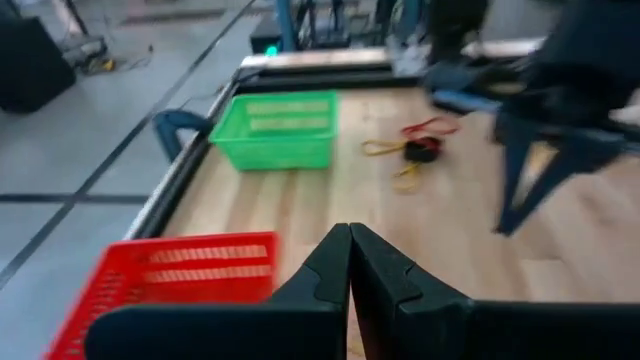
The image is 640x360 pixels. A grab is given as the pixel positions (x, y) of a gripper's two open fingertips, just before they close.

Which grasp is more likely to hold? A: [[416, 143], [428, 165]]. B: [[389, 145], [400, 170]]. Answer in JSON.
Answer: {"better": "A", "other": "slips"}

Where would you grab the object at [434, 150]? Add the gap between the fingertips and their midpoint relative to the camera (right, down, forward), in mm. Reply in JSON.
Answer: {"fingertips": [[399, 149], [444, 160]], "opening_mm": 58, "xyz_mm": [126, -36, 412]}

